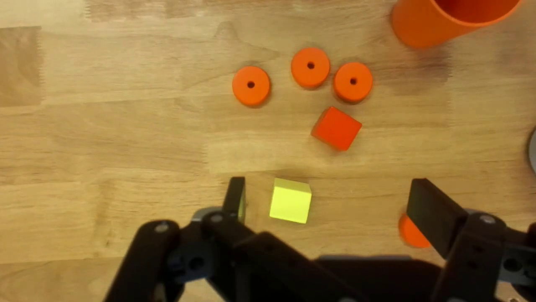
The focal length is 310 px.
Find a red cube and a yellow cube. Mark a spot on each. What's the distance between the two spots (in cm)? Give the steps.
Red cube: pixel (338, 128), depth ~ 26.8 cm
Yellow cube: pixel (290, 203), depth ~ 27.3 cm
Gap across the image ~ 7.8 cm
Depth gap = 27.3 - 26.8 = 0.5 cm
Distance = sqrt(gap across the image**2 + depth gap**2) = sqrt(7.8**2 + 0.5**2) = 7.8 cm
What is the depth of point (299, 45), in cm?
30.0
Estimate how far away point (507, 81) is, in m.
0.302
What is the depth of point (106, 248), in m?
0.302
